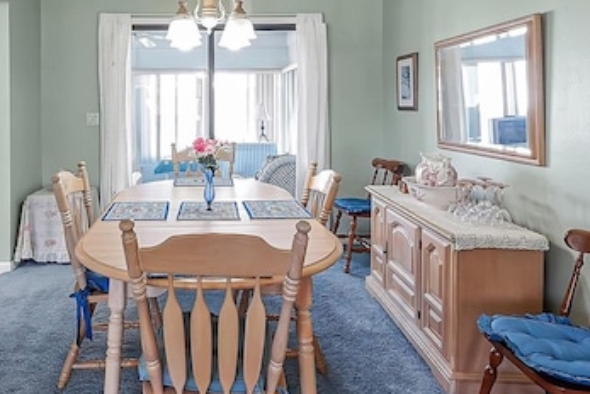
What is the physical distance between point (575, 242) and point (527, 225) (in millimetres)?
575

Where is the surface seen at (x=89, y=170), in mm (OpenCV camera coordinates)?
(-1925, -244, 4715)

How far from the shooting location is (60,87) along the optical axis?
180 inches

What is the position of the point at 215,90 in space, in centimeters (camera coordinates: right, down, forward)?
(-80, -106, 508)

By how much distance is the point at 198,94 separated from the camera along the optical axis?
5.13 m

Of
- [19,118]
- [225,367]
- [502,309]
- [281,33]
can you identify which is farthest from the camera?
[281,33]

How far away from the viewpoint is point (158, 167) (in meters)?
5.15

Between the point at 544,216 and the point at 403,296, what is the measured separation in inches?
34.9

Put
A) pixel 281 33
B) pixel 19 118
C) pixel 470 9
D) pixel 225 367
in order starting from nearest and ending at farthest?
pixel 225 367, pixel 470 9, pixel 19 118, pixel 281 33

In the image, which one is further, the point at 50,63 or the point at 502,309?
the point at 50,63

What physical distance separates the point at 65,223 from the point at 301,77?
10.1 ft

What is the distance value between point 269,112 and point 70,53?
2134 mm

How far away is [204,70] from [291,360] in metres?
3.19

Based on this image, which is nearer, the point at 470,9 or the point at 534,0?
the point at 534,0

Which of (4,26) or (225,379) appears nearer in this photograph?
(225,379)

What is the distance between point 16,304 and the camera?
3334 millimetres

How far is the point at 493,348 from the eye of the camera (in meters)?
2.21

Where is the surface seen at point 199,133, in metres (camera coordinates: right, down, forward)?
(-0.97, -0.65, 5.19)

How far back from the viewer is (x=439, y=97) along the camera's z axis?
3706 millimetres

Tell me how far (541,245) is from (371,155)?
9.04 feet

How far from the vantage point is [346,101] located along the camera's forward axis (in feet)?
16.5

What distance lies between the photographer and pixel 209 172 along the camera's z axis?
2688mm

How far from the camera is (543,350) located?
1.92m
